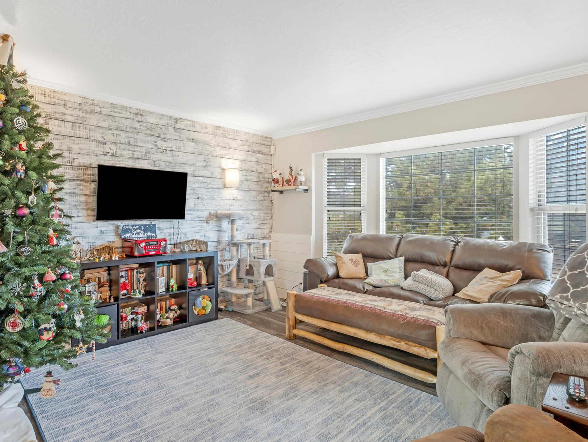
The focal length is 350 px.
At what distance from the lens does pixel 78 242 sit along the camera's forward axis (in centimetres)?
288

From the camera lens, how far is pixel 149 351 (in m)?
3.13

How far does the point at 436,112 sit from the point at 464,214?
4.12 ft

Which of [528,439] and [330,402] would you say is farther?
[330,402]

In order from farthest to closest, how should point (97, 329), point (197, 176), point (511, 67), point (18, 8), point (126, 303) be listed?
point (197, 176), point (126, 303), point (511, 67), point (97, 329), point (18, 8)

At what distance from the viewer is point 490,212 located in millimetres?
4027

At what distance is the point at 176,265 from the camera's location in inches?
155

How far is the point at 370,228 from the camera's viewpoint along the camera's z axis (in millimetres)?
4893

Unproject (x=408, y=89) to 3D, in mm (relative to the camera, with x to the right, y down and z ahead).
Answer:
(1111, -1279, 3461)

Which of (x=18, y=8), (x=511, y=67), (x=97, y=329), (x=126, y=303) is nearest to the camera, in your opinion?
(x=18, y=8)

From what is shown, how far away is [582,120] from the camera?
3070 millimetres

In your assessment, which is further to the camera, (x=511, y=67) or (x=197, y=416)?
(x=511, y=67)

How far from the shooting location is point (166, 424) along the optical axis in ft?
6.74

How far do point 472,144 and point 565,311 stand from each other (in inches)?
108

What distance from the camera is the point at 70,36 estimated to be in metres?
2.29

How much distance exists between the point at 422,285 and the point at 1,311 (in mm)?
3277

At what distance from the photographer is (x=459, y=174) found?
13.9 feet

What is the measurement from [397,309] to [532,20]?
216 cm

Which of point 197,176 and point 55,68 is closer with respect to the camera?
point 55,68

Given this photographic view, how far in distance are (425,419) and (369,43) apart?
248 cm

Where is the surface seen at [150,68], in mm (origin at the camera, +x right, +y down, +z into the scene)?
(-1203, -1272, 2852)

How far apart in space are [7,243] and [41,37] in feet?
4.62

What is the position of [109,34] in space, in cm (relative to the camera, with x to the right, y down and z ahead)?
(-124, -125, 228)
